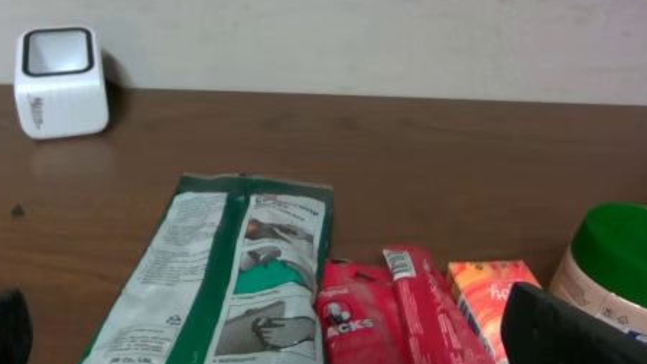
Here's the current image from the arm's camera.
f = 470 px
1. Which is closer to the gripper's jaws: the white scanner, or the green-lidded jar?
The green-lidded jar
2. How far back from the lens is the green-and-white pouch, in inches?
Roughly 10.5 inches
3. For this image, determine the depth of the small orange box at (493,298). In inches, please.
Roughly 11.3 inches
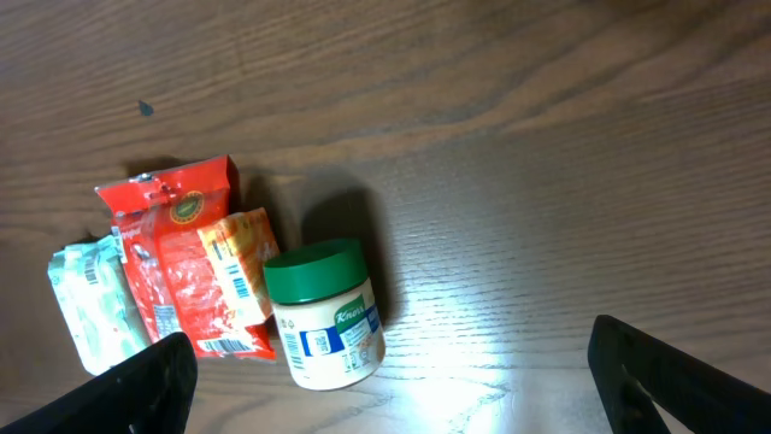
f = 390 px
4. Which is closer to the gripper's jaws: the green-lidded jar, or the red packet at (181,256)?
The green-lidded jar
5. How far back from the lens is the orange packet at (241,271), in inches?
Roughly 10.1 inches
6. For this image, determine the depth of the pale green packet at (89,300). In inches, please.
Roughly 13.4 inches
